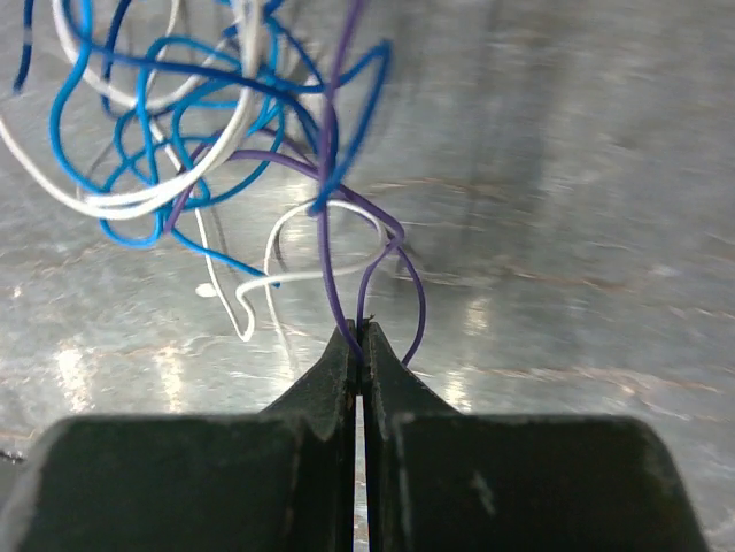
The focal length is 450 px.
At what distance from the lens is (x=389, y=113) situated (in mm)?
131

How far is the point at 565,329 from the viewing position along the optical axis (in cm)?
14.8

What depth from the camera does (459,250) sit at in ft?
0.474

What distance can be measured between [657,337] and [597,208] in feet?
0.160

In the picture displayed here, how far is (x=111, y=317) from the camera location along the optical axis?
0.642 feet

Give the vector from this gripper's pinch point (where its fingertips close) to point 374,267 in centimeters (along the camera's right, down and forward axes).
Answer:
(0.5, -2.1, 0.5)

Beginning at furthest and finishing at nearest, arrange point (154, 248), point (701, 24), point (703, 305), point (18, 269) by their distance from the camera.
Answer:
point (18, 269)
point (154, 248)
point (703, 305)
point (701, 24)

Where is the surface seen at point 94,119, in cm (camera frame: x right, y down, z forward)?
(-9.4, -5.4, 15.4)

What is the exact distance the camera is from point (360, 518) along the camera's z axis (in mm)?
79

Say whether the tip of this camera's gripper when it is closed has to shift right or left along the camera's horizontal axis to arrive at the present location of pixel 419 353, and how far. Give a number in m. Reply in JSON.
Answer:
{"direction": "right", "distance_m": 0.022}

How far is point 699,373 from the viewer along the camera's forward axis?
0.144m

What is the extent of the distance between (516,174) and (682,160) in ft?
0.139

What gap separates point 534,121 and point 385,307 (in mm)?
77

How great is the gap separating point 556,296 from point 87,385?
21.9cm

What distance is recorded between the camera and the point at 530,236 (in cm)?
13.7

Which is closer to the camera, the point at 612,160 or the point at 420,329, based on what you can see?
the point at 612,160

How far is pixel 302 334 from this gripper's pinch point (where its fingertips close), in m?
0.034

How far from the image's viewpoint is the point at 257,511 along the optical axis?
0.030 meters

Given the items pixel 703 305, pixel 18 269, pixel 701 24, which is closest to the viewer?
pixel 701 24

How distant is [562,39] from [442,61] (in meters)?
0.030

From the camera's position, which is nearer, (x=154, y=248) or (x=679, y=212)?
(x=679, y=212)

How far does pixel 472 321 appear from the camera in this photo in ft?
0.508

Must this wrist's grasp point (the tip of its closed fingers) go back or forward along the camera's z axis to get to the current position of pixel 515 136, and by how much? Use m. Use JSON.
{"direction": "back", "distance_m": 0.024}

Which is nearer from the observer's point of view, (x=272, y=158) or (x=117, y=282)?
(x=272, y=158)

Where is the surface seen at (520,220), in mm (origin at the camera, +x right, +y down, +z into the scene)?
(47, -17, 136)

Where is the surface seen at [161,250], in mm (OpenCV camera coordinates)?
(-79, -10, 173)

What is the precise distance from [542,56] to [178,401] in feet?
0.659
